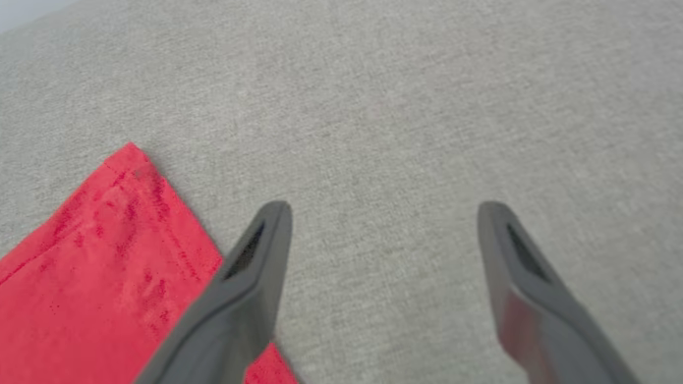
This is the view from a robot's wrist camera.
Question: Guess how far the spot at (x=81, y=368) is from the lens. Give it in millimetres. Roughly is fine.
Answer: Approx. 206 millimetres.

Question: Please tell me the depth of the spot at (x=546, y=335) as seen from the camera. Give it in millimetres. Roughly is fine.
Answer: Approx. 74 millimetres.

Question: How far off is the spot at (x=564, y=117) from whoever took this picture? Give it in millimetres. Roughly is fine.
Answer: Approx. 211 millimetres.

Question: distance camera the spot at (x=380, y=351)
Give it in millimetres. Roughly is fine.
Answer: Approx. 181 millimetres.

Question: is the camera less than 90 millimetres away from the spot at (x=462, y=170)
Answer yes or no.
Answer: No.

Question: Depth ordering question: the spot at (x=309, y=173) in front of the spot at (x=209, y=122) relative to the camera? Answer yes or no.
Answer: Yes.

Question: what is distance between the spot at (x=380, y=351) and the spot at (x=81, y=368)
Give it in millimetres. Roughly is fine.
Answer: Approx. 126 millimetres.

